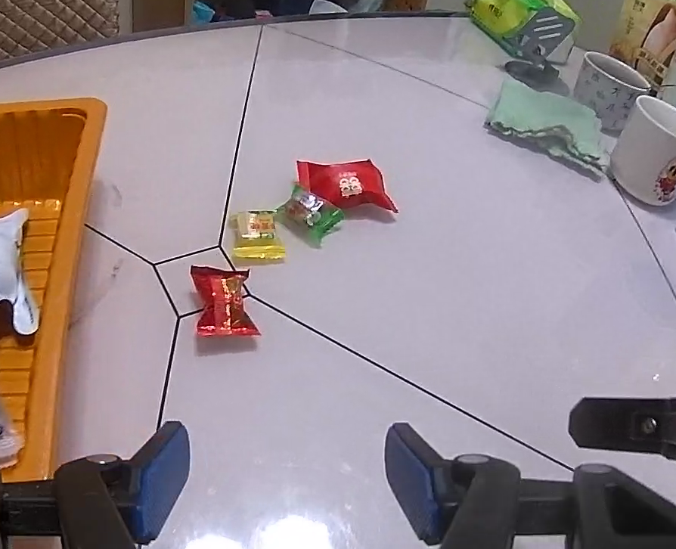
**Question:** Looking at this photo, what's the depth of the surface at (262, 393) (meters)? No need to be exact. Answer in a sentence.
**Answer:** The surface at (262, 393) appears at a camera distance of 0.29 meters.

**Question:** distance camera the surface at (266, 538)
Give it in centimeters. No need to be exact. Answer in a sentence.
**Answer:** The range from the camera to the surface at (266, 538) is 24 centimeters.

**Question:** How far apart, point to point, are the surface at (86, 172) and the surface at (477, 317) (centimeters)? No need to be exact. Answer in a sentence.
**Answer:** The segment joining the surface at (86, 172) and the surface at (477, 317) has a length of 25 centimeters.

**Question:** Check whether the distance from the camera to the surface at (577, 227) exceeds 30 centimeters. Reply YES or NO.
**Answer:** YES.

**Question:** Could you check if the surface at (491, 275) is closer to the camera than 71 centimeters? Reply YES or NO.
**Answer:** YES.

